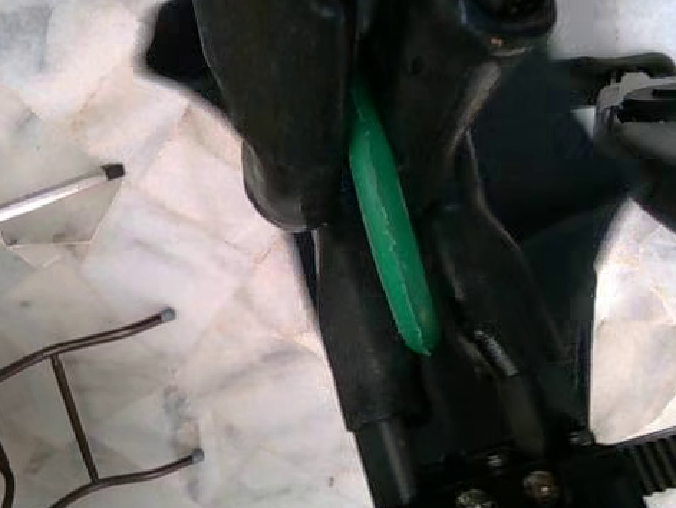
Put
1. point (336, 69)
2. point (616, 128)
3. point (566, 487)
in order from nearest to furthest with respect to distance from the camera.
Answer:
point (336, 69) < point (566, 487) < point (616, 128)

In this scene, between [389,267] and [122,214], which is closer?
[389,267]

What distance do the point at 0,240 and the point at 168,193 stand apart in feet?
1.293

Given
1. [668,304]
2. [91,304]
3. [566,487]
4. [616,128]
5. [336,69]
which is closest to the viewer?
[336,69]

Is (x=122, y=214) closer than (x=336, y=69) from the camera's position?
No

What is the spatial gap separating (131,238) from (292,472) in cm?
62.2

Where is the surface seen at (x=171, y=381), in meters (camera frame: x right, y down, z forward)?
(-0.347, 0.264, 1.183)

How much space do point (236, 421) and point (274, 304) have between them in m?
0.329

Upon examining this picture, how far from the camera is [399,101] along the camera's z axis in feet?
0.211

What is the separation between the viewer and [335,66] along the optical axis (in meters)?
0.060

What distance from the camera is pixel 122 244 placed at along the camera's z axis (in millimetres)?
1032

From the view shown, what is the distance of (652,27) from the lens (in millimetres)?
709

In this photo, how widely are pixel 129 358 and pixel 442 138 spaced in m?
1.212

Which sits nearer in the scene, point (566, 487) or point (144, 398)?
point (566, 487)

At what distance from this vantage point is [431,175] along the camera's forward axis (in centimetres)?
7.4

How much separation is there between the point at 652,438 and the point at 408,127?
101 millimetres

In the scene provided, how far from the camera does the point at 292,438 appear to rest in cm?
120.5

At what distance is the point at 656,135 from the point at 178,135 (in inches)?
28.16

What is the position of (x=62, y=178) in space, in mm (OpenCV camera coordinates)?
(-487, -133, 985)

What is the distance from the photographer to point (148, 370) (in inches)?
46.48

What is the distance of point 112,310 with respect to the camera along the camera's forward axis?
1.117 m

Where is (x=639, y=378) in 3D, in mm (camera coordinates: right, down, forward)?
(501, 206, 970)

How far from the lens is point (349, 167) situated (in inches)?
2.81
